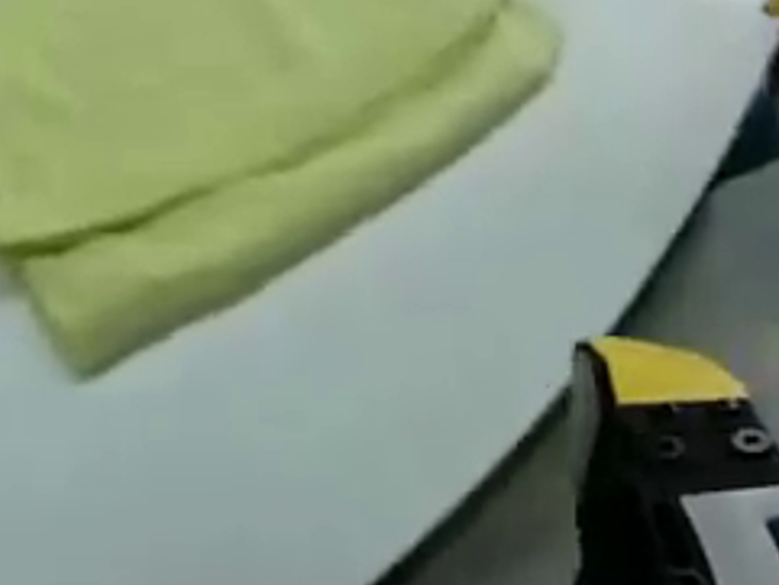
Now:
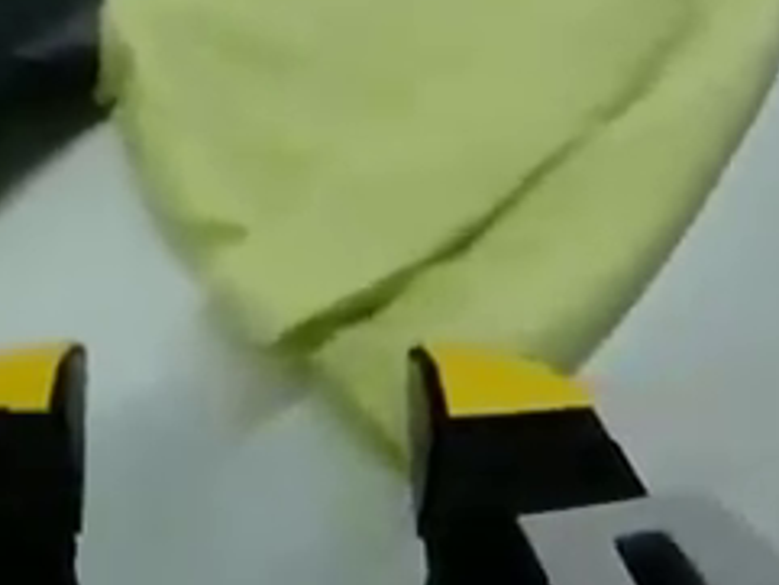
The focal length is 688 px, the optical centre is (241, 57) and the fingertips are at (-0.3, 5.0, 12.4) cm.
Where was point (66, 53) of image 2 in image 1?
out of view
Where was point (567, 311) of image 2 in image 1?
[178, 277]
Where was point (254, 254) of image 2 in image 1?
out of view
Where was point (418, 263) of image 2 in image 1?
[92, 229]
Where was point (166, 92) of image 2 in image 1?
out of view
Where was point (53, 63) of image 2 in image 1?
out of view
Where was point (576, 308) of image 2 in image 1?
[184, 277]
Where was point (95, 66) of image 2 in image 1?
out of view
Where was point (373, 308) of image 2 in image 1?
[58, 250]
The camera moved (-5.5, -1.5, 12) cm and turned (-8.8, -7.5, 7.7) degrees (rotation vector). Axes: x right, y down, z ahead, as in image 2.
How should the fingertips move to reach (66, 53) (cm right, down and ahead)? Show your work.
Match in image 1: out of view, so can't triangulate
Depth ≈ 17.2 cm
Right of the camera = (x - centre x) · depth / focal length = (66 - 241) · 17.2 / 688 = -4.4 cm
Down from the camera = (y - centre y) · depth / focal length = (53 - 57) · 17.2 / 688 = -0.1 cm
From the fingertips = (right, down, depth) - fingertips = (-4.4, -0.1, 17.2) - (-0.3, 5.0, 12.4) = (-4.1, -5.1, 4.8) cm
Between the fingers? no
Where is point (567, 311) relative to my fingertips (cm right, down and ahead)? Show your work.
Match in image 1: (178, 277)
Lens distortion: too large to triangulate
Depth ≈ 13.8 cm
Right of the camera ≈ 7.5 cm
Down from the camera ≈ 5.9 cm
From the fingertips = (right, down, depth) - fingertips = (7.5, 5.9, 13.8) - (-0.3, 5.0, 12.4) = (7.8, 0.9, 1.4) cm
Between the fingers? no
